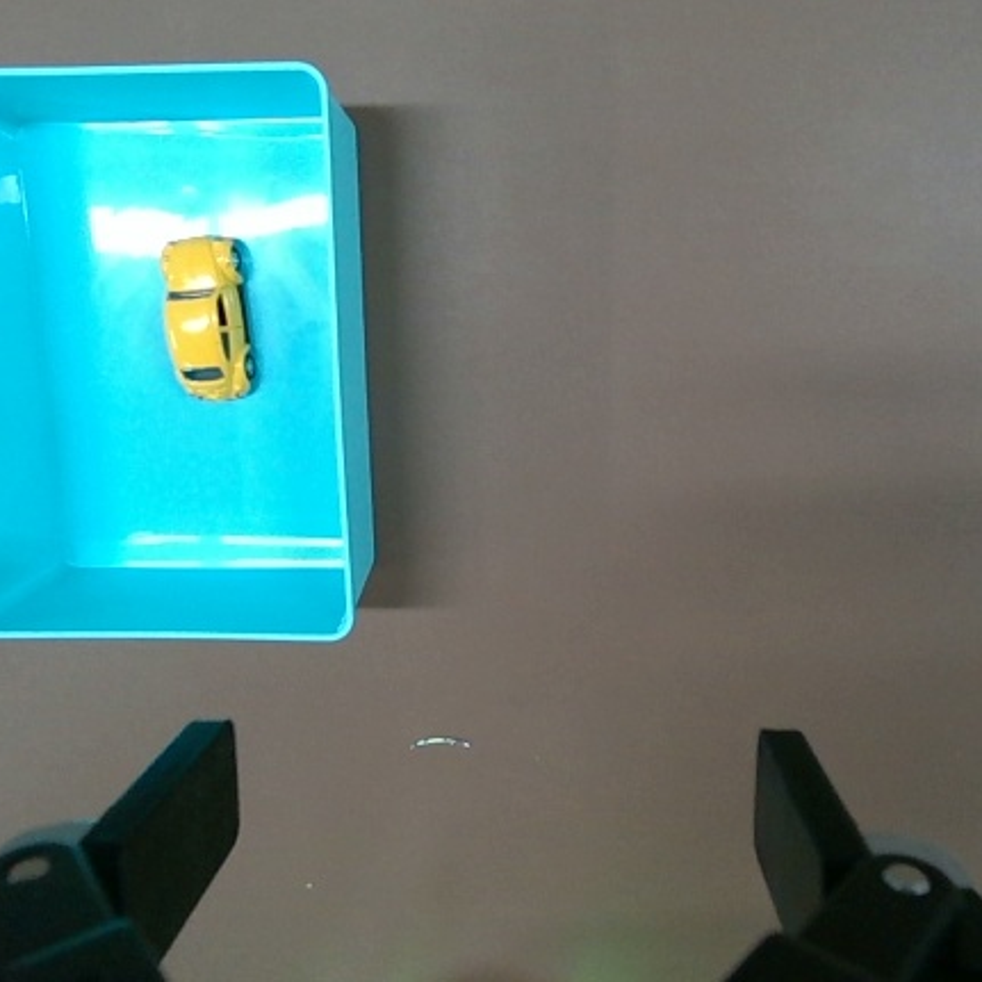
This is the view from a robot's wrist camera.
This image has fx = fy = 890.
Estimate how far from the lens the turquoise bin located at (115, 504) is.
0.606 metres
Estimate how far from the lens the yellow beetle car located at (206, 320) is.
0.541 metres
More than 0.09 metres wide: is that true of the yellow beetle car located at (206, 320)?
no
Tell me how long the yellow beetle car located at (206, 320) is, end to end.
0.102 metres
